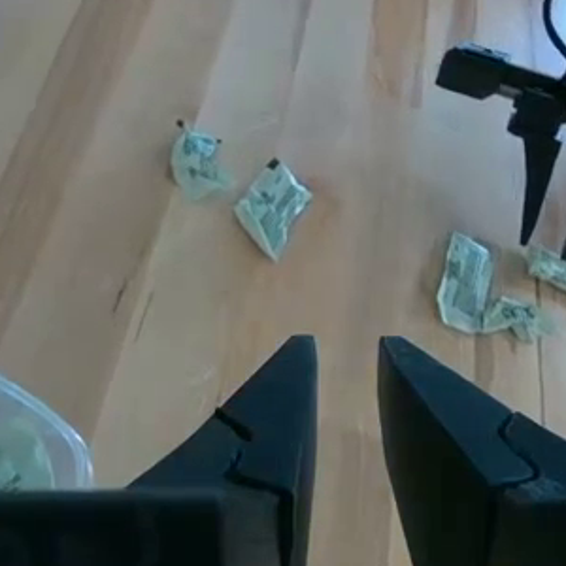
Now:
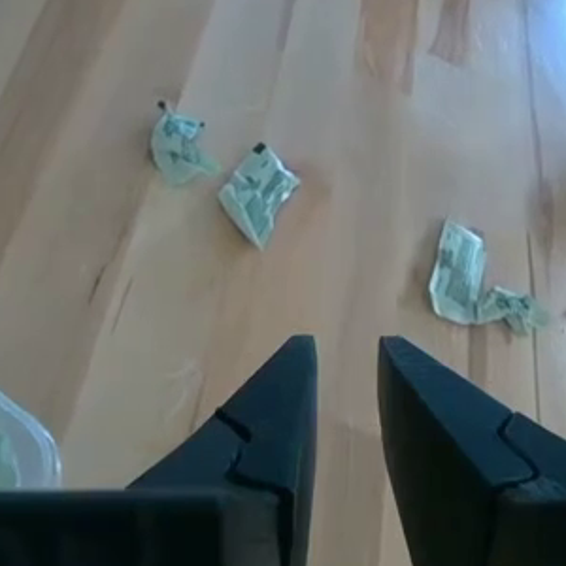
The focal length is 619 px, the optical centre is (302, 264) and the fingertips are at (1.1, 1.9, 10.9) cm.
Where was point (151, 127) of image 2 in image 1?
[171, 145]
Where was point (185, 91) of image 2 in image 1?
[202, 109]
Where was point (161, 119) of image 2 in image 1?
[180, 137]
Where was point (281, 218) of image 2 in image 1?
[294, 231]
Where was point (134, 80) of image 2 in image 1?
[154, 99]
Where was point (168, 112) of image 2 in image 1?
[187, 130]
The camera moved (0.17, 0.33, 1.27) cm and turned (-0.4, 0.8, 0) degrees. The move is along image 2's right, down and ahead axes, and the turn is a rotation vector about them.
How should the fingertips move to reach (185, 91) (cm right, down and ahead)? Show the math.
In image 1: (202, 109)
Lens distortion: small
Corrected for the turn = (202, 109) rotated by (0.4, -0.8, 0) degrees = (193, 104)
Shift in y = 104 - 91 = 13 px
Pixels from centre = 104 - 264 = -160 px
Depth = (focal length * move down - pixels from centre * move ahead) / shift = (619 * 0.33 - (-160) * 1.27) / 13 = (204.27 - (-203.2)) / 13 = 407.47 / 13 = 31.3 cm
Right of the camera = (x - centre x) * depth / focal length = (185 - 302) * 31.3 / 619 = -5.9 cm
Down from the camera = (y - centre y) * depth / focal length = (91 - 264) * 31.3 / 619 = -8.7 cm
Offset = (right, down, depth) - fingertips = (-5.9, -8.7, 31.3) - (1.1, 1.9, 10.9) = (-7.0, -10.6, 20.4) cm
Between the fingers? no
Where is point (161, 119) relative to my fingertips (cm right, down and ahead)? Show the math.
In image 1: (180, 137)
Lens distortion: small
Corrected for the turn = (180, 137) rotated by (0.4, -0.8, 0) degrees = (171, 132)
Shift in y = 132 - 119 = 13 px
Pixels from centre = 132 - 264 = -132 px
Depth = (focal length * move down - pixels from centre * move ahead) / shift = (619 * 0.33 - (-132) * 1.27) / 13 = (204.27 - (-167.64)) / 13 = 371.91 / 13 = 28.6 cm
Right of the camera = (x - centre x) * depth / focal length = (161 - 302) * 28.6 / 619 = -6.5 cm
Down from the camera = (y - centre y) * depth / focal length = (119 - 264) * 28.6 / 619 = -6.7 cm
Offset = (right, down, depth) - fingertips = (-6.5, -6.7, 28.6) - (1.1, 1.9, 10.9) = (-7.6, -8.6, 17.7) cm
Between the fingers? no
